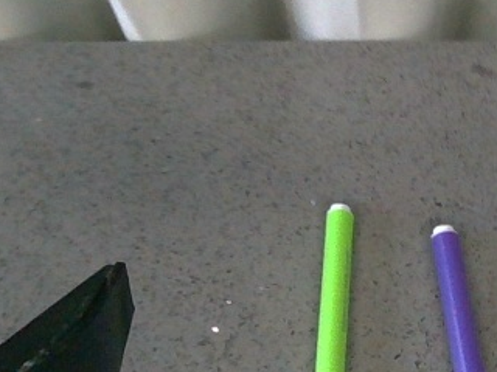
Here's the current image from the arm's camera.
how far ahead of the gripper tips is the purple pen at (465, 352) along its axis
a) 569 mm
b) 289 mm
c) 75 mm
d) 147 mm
d
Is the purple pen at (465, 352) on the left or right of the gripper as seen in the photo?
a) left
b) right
b
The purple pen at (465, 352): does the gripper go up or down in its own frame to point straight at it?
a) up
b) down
b
